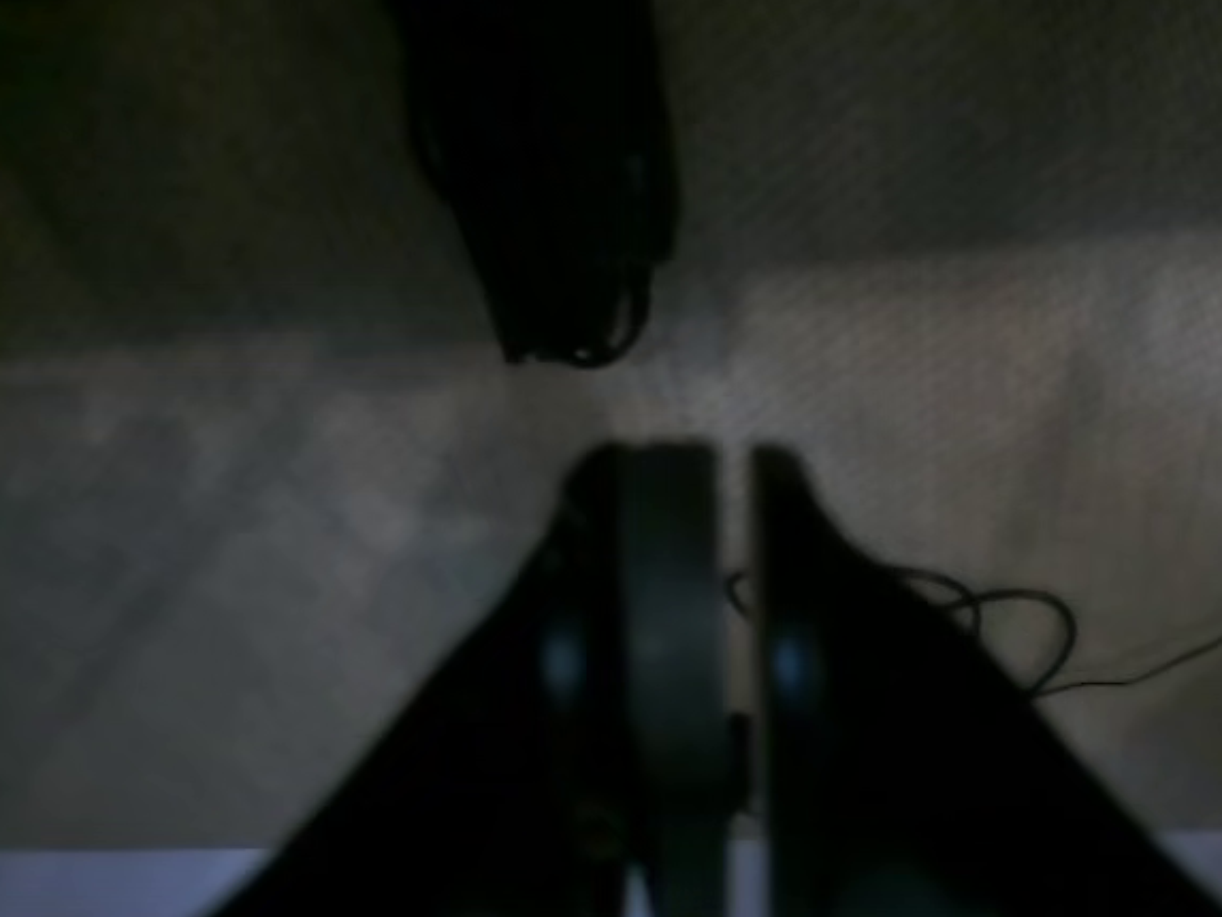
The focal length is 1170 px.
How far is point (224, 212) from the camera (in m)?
0.647
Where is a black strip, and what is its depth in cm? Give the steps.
Position in the image: (540, 107)
Opposite edges: (408, 120), (660, 76)
Span in the image = sqrt((660 - 408)^2 + (120 - 76)^2) = 256 px
Real span ≈ 12.5 cm
Depth = focal length * real span / span in the image = 1170 * 12.5 / 256 = 57.1 cm
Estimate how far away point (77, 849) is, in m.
1.185
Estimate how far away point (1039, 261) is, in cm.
68.0
